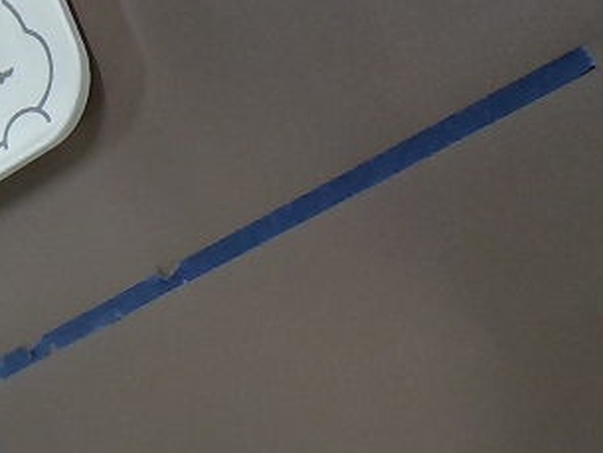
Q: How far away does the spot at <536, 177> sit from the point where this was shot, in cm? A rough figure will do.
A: Roughly 33 cm.
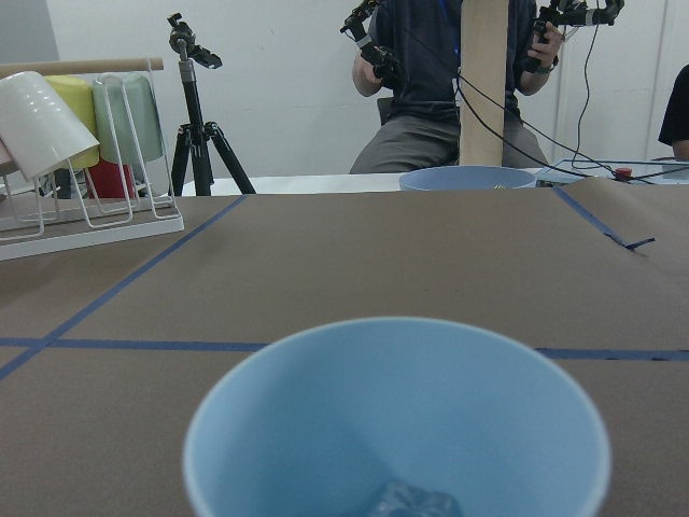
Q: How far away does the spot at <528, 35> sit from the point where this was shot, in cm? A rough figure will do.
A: Roughly 139 cm.
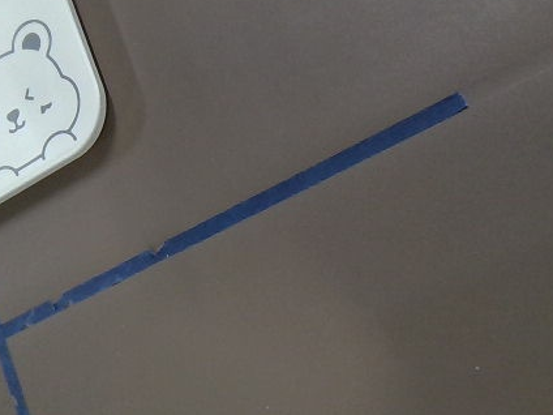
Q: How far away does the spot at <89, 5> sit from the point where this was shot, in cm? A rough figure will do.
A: Roughly 39 cm.
